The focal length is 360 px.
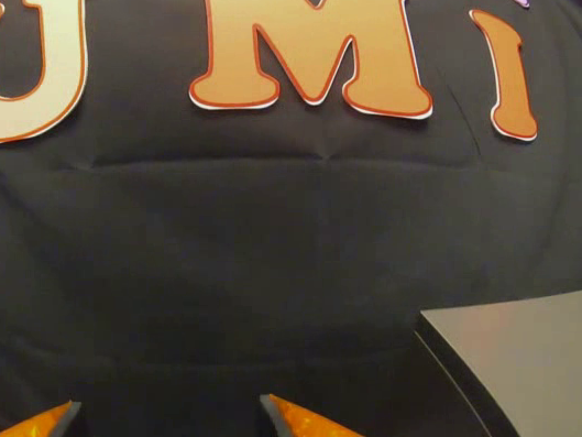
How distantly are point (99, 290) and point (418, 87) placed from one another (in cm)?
65.8

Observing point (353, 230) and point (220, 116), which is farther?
point (353, 230)

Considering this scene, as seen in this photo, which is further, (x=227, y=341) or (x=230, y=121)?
(x=227, y=341)

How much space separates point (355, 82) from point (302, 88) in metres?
0.088

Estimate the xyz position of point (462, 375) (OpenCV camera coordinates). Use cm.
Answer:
(10.8, 9.4, 17.4)

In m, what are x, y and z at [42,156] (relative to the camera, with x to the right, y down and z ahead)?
(-0.366, -0.124, 0.451)

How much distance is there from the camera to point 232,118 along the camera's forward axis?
493 mm

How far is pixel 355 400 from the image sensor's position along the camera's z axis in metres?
0.678

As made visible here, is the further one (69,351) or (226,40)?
(69,351)

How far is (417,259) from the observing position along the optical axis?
0.612m

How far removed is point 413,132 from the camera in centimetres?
55.2

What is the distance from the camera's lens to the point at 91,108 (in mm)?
449

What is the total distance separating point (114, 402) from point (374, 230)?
63.2cm

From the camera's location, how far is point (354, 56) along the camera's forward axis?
50.5 cm

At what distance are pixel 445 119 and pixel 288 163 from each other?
0.977ft

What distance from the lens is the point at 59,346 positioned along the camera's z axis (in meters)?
0.533

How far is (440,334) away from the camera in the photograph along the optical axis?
20.8 centimetres
